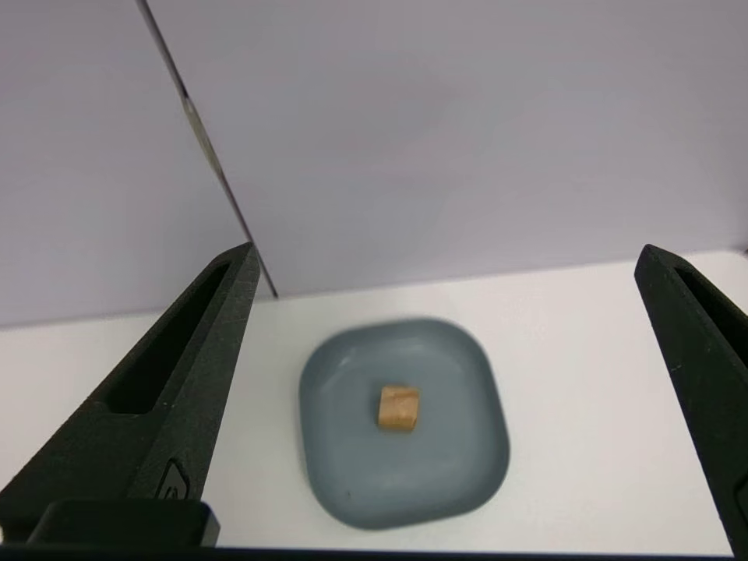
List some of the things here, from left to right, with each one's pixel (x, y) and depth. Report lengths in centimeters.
1. small wooden cube: [398, 407], 34.0 cm
2. gray square plate: [456, 457], 35.3 cm

